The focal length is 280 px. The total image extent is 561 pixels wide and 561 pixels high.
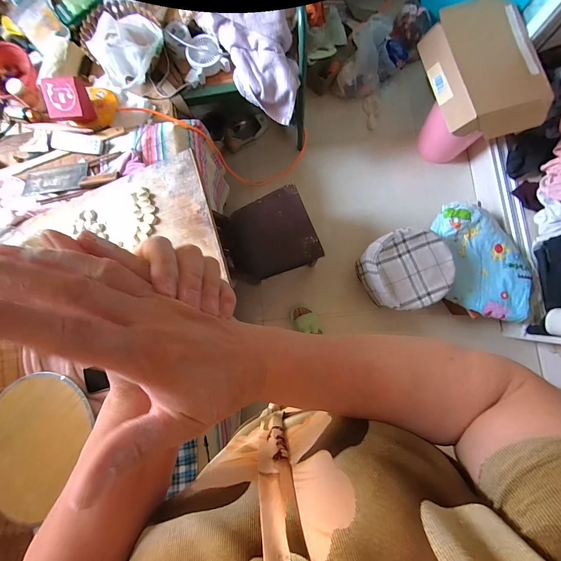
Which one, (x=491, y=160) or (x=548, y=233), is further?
(x=491, y=160)

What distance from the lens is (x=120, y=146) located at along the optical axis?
85.8cm

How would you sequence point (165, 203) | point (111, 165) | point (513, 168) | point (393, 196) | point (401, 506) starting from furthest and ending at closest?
point (393, 196)
point (513, 168)
point (111, 165)
point (165, 203)
point (401, 506)

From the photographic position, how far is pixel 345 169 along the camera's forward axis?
1343mm

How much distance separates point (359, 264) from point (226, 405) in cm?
98.8

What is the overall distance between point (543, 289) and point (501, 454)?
1218mm

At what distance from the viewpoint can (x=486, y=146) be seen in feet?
3.741

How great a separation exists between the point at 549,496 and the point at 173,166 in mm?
821

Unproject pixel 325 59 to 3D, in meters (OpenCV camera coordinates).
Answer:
(0.209, -1.021, 1.278)

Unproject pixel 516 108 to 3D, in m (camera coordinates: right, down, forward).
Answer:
(0.847, -0.618, 0.994)

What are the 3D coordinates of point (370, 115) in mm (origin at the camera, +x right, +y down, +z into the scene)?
(431, -794, 1331)

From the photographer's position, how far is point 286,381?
7.40 inches

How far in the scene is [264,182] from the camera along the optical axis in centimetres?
128.8

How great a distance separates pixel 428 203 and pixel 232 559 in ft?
4.765

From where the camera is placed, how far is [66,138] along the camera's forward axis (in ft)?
2.852

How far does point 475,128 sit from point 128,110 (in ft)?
3.816

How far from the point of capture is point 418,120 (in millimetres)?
1314

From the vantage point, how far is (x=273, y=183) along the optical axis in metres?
1.290

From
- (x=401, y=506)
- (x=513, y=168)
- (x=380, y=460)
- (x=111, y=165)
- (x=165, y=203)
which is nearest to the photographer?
(x=401, y=506)

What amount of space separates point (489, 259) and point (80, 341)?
1.253 meters

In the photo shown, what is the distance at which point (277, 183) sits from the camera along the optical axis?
4.227 feet

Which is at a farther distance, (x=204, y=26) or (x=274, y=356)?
(x=204, y=26)

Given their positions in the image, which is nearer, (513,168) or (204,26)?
(204,26)
